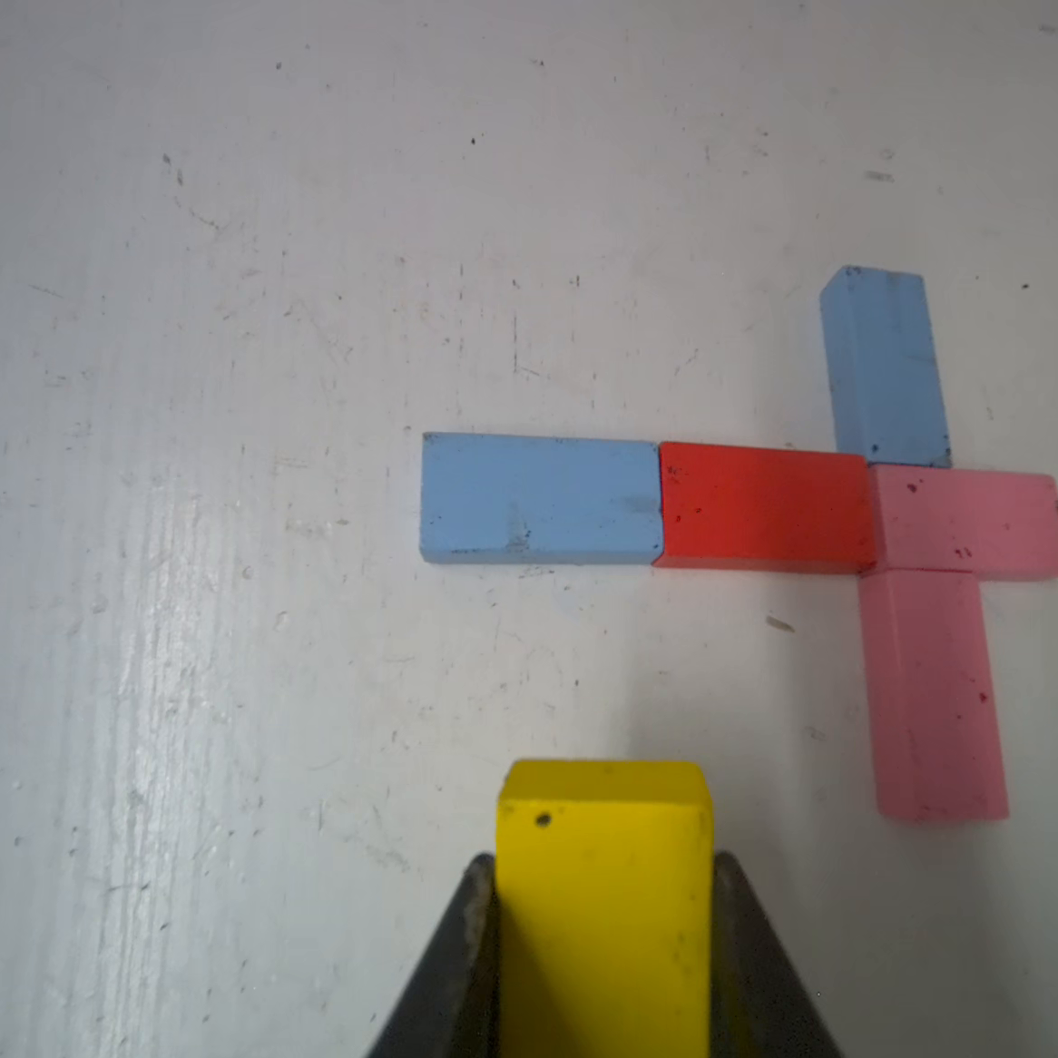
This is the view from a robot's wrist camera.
Input: What gripper opening do I need for the light blue cross block at pixel column 521, row 501 (cm)? No need to be exact. Answer in JSON.
Output: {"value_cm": 3}
Input: how far away is the red block at pixel column 757, row 508 from the camera in this shot
Measure in cm. No need to be exact. Answer in JSON.
Output: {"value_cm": 16}
Input: Teleop here, how wide is the red block at pixel column 757, row 508 so I can set the jaws (cm)? No need to be exact. Answer in JSON.
Output: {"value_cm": 3}
Input: How long is the light blue cross block at pixel column 521, row 501, measured along its longest visible side (cm)? No need to be exact. Answer in JSON.
Output: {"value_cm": 6}
